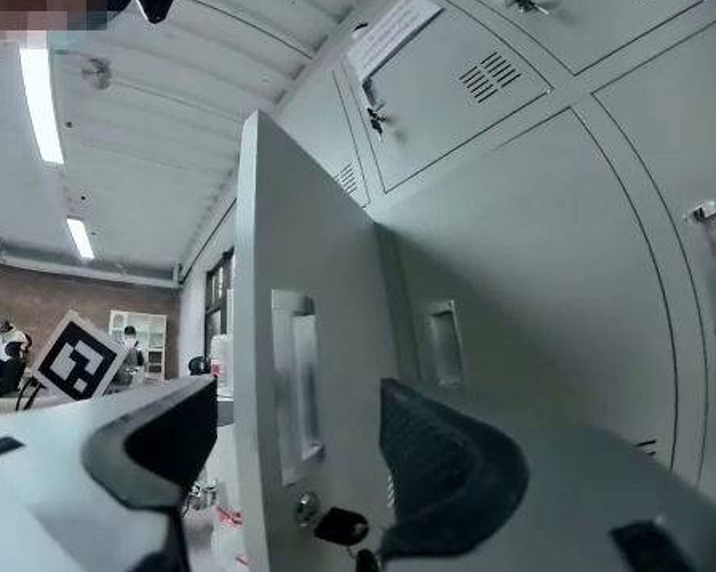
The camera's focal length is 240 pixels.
**How far into the scene is pixel column 424, row 109, counting from the camera?
A: 51.5 inches
B: 24.9 inches
C: 5.8 inches
D: 12.0 inches**
D: 12.0 inches

**How far into the scene is pixel column 95, row 149, counting from the camera?
A: 22.3 inches
B: 42.1 inches**
B: 42.1 inches

**How far into the scene is pixel column 90, row 285, counting from the camera?
A: 55.2 inches
B: 182.4 inches
C: 100.3 inches**
C: 100.3 inches

**How far into the scene is pixel column 117, row 387, counting from the camera?
A: 19.2 inches
B: 4.9 inches
C: 9.7 inches
D: 2.5 inches**
B: 4.9 inches

**How far into the scene is pixel column 192, row 323, counting from the camera?
A: 70.5 inches
B: 125.1 inches
C: 22.4 inches
D: 39.7 inches**
B: 125.1 inches

**How far into the scene is pixel column 485, row 107, counting from the camera?
A: 3.7 inches
B: 6.0 inches
C: 9.8 inches**
C: 9.8 inches

